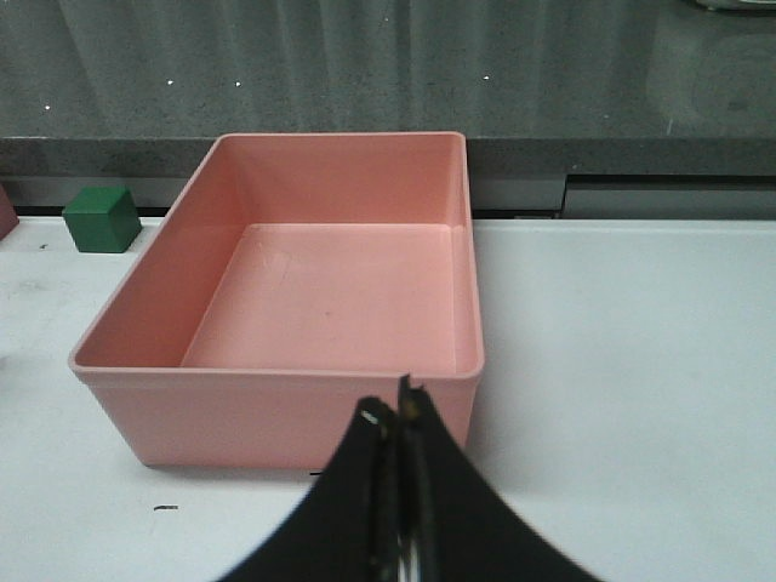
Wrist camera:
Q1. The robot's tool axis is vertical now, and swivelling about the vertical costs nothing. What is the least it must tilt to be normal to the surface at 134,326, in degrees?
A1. about 87°

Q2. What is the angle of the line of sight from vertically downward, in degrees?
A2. about 51°

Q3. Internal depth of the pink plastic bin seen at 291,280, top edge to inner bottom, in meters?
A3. about 0.098 metres

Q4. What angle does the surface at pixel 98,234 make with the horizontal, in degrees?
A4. about 89°

